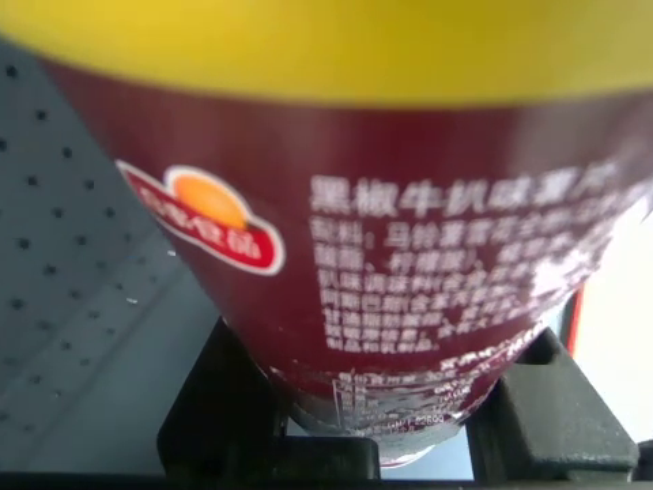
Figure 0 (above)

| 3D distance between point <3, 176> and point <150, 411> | 16 cm. |
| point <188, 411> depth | 7 cm. |
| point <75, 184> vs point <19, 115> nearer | Point <19, 115>. |
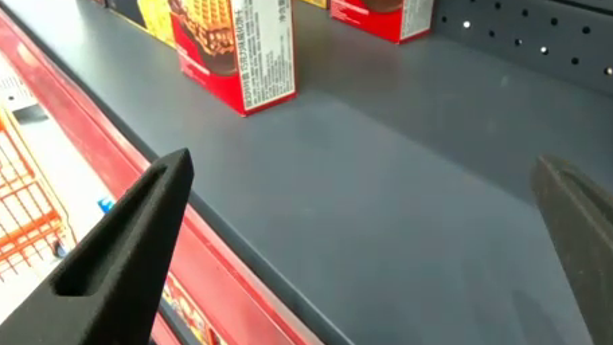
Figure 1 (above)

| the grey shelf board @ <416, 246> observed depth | 22 cm. |
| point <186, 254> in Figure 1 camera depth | 23 cm. |
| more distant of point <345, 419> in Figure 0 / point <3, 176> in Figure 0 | Point <3, 176> in Figure 0. |
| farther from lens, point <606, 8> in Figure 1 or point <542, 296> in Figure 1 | Point <606, 8> in Figure 1. |
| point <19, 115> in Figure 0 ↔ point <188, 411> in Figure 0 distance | 21 cm. |
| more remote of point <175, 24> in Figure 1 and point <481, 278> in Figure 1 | Point <175, 24> in Figure 1. |
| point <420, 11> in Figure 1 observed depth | 40 cm. |
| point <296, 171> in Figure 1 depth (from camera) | 26 cm. |
